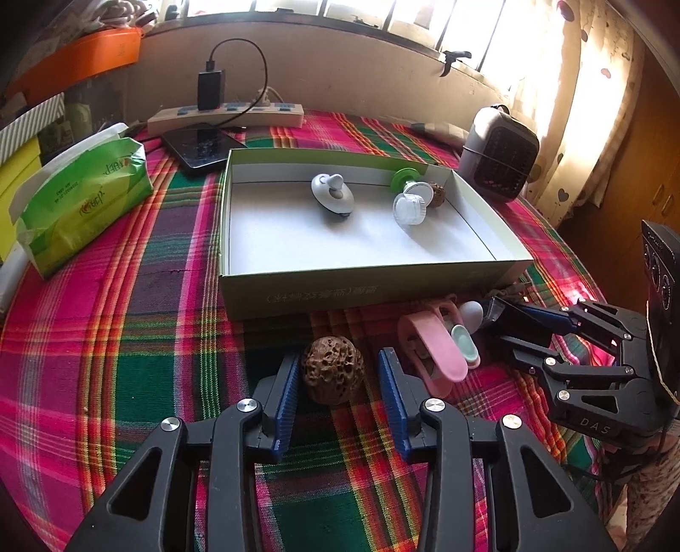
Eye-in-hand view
(1) How wide is the brown pitted walnut near [331, 363] where the fingers would close on it in millimeters?
Solution: 27 mm.
(2) Which is closer: the green-rimmed cardboard box near [289, 255], the brown pitted walnut near [331, 363]?
Solution: The brown pitted walnut.
(3) Length of the straight line joining the power strip near [277, 114] and the green-rimmed cardboard box near [289, 255] in millimeters?
Solution: 288 mm.
(4) which of the wrinkled brown walnut near [440, 194] and the power strip near [277, 114] does the camera see from farther away
Solution: The power strip.
